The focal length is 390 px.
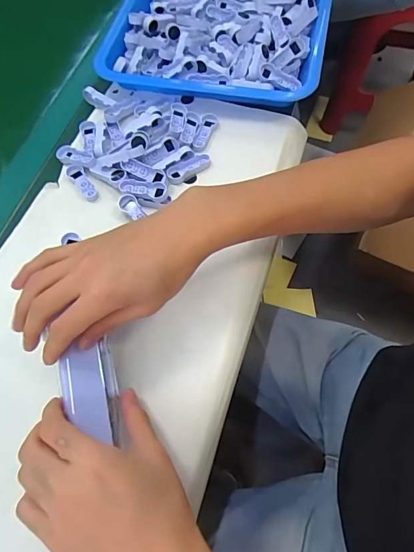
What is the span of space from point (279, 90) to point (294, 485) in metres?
0.47

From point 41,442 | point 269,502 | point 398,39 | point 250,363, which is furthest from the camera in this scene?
point 398,39

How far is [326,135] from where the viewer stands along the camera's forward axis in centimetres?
138.5

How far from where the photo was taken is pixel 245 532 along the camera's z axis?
1.453 ft

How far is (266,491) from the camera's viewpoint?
1.605 feet

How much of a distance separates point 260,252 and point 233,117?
0.18m

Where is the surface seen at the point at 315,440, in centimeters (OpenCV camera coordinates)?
(14.2, 21.5, 51.4)

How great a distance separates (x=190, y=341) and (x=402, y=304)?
896 millimetres

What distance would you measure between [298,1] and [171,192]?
317 millimetres

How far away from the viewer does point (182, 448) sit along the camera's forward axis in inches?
12.20

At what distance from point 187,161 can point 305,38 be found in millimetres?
228

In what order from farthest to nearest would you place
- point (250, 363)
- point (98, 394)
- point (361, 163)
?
point (250, 363), point (361, 163), point (98, 394)

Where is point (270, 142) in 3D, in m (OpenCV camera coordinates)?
(0.070, -0.148, 0.432)

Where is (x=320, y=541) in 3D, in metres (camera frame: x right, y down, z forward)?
(0.119, 0.278, 0.413)

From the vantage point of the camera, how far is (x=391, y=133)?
1.05 meters

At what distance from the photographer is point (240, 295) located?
0.37m

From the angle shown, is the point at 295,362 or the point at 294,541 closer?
the point at 294,541

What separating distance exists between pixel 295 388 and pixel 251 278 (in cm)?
21.2

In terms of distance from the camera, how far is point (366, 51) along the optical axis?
1191mm

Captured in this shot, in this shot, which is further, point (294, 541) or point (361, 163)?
point (294, 541)

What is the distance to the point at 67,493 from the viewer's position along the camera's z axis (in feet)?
0.77

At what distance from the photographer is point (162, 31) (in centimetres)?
51.1

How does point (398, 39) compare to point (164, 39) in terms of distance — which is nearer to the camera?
point (164, 39)
